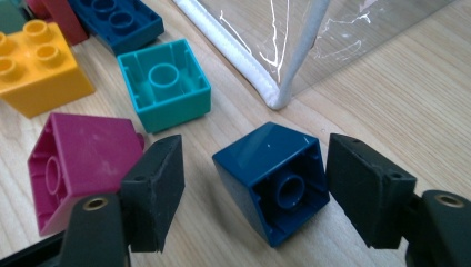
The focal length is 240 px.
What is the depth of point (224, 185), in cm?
10.3
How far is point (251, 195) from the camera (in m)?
0.071
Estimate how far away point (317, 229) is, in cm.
10.2
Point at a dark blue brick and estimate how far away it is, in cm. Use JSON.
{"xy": [272, 181], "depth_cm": 8.0}
